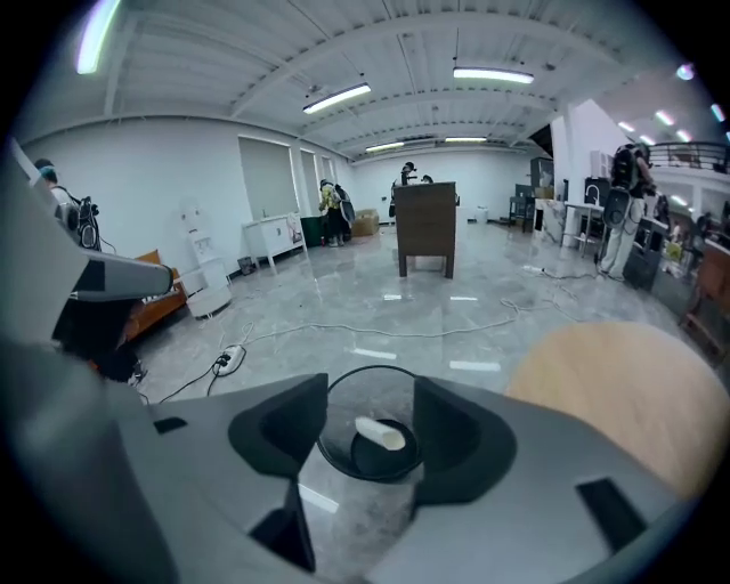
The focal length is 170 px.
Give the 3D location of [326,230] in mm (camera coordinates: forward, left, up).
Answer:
(3393, 901, 1278)

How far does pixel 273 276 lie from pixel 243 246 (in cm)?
120.0

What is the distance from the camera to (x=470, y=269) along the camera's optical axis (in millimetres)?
1473

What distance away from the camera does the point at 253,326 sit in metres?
1.03

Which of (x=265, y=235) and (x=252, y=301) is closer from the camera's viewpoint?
(x=252, y=301)

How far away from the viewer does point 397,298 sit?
1.17m

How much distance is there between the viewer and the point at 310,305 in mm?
1228

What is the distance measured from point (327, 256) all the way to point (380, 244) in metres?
0.92

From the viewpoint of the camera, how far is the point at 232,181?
210.8 centimetres

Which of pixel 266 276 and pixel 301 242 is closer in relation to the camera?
pixel 266 276

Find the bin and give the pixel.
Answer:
(341, 456)

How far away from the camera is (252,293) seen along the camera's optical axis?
1596 millimetres

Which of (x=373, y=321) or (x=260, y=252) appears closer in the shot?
(x=373, y=321)

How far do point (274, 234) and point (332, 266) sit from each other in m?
1.34

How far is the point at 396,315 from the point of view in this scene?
990 millimetres

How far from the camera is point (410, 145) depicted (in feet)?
13.94

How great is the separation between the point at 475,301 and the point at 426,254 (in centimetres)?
52.9

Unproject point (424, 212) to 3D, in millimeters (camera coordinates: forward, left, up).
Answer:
(1172, -402, 590)
